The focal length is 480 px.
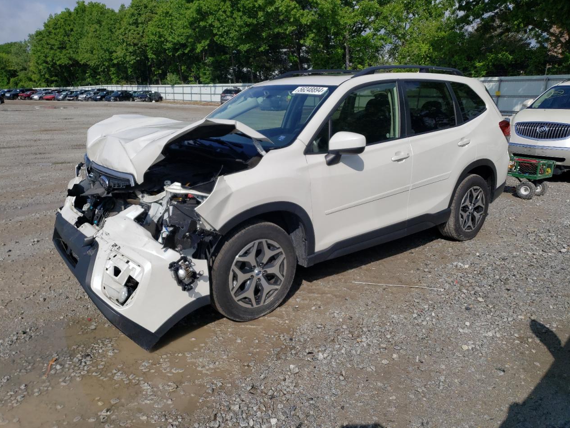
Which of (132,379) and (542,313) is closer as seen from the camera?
(132,379)

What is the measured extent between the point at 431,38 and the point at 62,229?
44131 millimetres

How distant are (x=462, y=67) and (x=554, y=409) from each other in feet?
118

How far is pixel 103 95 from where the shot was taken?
58029 mm

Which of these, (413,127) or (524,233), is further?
(524,233)

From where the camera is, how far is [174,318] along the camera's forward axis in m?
3.40

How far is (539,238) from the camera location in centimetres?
607

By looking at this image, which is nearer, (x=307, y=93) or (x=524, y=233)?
(x=307, y=93)

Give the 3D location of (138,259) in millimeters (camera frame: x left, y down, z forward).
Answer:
(997, 312, 3273)

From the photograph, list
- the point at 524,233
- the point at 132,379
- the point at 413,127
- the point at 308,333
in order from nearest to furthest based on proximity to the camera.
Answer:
1. the point at 132,379
2. the point at 308,333
3. the point at 413,127
4. the point at 524,233

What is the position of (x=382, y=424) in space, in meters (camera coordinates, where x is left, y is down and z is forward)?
(-0.59, 1.26, 2.88)

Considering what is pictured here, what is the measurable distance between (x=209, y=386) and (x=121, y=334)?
101 centimetres

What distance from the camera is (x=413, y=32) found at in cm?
4503

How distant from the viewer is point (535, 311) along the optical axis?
4237mm

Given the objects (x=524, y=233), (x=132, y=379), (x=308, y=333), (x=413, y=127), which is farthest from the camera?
(x=524, y=233)

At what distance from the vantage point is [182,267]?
3289 mm

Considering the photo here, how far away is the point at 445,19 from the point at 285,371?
161 ft

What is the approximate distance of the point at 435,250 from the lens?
5.66 meters

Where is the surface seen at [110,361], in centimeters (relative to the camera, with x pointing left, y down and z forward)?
(126, 106, 345)

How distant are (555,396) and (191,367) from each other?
2.45 metres

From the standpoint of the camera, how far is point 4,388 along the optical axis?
315cm

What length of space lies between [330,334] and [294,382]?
0.69 m

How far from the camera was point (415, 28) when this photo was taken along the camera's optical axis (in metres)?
45.2
